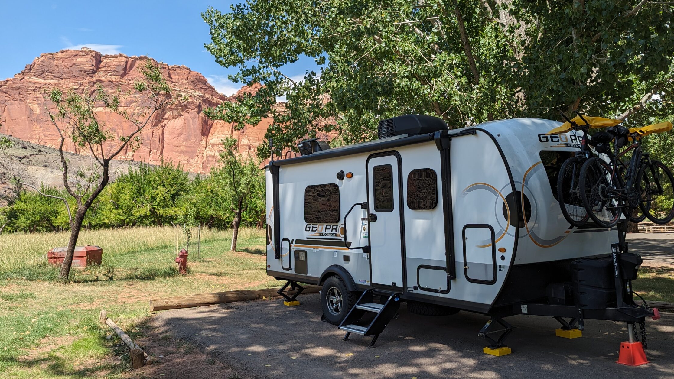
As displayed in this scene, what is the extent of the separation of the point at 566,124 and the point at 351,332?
377cm

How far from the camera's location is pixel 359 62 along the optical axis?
13.9 metres

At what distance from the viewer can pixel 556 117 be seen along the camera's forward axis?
35.4ft

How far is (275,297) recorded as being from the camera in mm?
10708

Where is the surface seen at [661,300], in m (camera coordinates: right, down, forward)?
(5.68, 1.95, 9.06)

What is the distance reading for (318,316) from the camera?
876 centimetres

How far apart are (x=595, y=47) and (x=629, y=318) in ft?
19.2

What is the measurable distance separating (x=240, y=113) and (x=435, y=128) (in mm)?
10453

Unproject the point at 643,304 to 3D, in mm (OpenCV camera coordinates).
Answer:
(3727, 1397, 6289)

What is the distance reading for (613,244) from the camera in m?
5.35

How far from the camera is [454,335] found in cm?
727

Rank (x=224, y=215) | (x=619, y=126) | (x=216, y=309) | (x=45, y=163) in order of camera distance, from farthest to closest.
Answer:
(x=45, y=163), (x=224, y=215), (x=216, y=309), (x=619, y=126)

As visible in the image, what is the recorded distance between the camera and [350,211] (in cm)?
772

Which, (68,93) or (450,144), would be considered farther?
(68,93)

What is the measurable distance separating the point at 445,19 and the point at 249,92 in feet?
26.3

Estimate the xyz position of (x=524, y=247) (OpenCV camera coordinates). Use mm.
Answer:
(2027, 627, 5573)

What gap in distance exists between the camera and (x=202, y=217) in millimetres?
38370

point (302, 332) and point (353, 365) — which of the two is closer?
point (353, 365)

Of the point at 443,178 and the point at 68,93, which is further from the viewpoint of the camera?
the point at 68,93

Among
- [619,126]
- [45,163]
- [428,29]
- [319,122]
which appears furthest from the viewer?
[45,163]

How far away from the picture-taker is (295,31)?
52.3ft

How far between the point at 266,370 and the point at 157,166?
41.8m

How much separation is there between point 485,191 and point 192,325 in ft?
16.7
